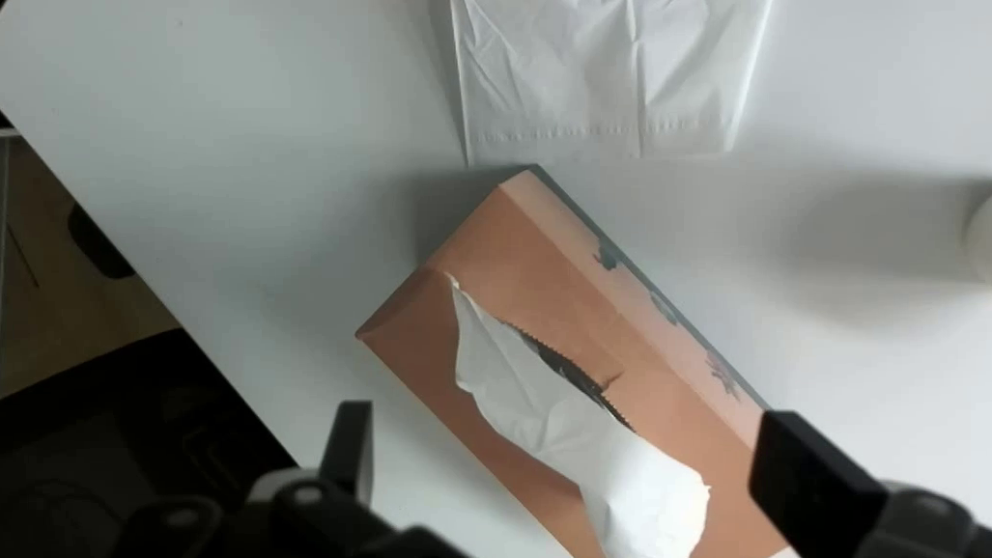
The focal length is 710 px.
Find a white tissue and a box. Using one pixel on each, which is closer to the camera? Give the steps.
White tissue: at (642, 490), depth ≈ 26.0 cm
Box: at (530, 257), depth ≈ 34.8 cm
Compare the depths: 26.0 < 34.8
Closer to the camera: white tissue
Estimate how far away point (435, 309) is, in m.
0.369
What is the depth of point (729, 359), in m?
0.459
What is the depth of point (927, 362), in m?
0.426
